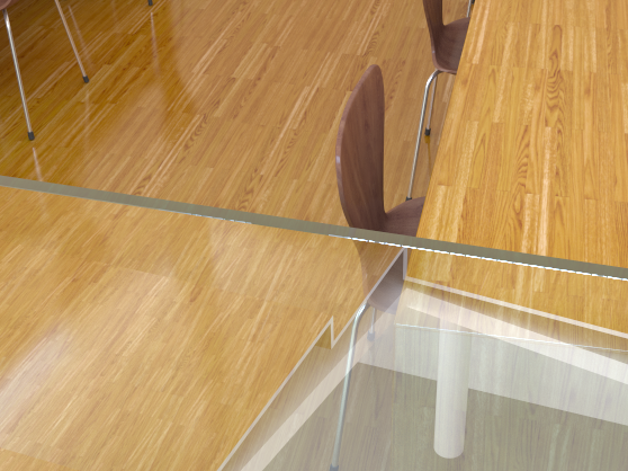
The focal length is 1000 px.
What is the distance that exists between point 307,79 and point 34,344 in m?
2.03

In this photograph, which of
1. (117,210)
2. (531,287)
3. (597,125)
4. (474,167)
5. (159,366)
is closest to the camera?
(531,287)

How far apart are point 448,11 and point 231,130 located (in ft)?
4.03

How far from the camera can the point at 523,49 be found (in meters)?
2.11

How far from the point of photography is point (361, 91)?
1785mm

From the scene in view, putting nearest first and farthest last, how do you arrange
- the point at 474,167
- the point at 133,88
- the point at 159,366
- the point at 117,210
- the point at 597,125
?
the point at 117,210 → the point at 159,366 → the point at 474,167 → the point at 597,125 → the point at 133,88

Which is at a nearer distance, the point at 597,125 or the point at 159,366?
the point at 159,366

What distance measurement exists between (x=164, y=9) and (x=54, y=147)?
1.12 meters

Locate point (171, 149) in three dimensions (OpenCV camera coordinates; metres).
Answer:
(-0.43, -0.26, 3.03)

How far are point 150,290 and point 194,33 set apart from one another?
251 cm

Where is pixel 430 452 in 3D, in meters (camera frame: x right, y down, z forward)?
(0.17, 0.31, 1.41)

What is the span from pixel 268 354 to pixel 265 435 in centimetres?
16

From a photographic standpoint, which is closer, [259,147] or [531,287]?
[531,287]

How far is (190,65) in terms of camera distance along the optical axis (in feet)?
11.6

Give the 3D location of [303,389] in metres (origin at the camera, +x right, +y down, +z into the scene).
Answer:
(-0.01, 0.22, 1.42)

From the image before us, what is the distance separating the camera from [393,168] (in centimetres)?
290

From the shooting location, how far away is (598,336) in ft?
3.99

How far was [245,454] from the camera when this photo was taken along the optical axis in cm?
153

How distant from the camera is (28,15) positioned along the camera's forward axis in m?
3.95

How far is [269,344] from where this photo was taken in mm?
1392

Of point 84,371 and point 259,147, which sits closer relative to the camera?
point 84,371

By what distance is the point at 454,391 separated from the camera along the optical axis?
1338 mm

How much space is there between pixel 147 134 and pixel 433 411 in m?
1.95
